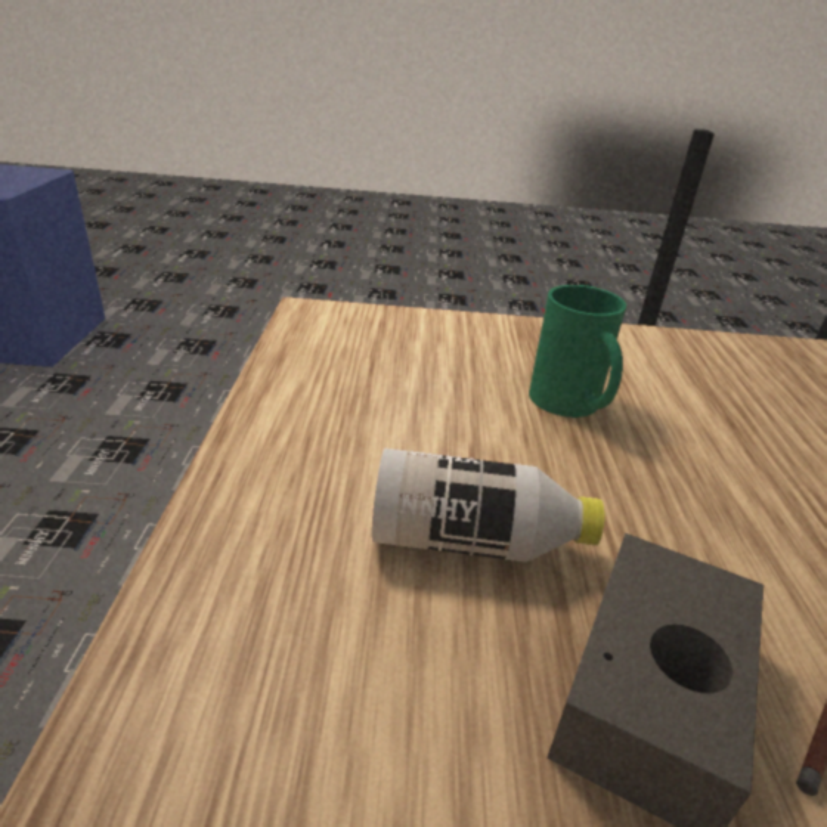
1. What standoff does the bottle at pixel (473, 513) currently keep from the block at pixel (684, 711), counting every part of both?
About 0.5 in.
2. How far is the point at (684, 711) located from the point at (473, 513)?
About 5.9 in.
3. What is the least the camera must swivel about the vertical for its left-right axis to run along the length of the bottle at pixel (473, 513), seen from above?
About 6 degrees.
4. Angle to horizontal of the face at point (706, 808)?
About 90 degrees.
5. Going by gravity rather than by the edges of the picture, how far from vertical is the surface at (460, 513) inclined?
About 32 degrees.
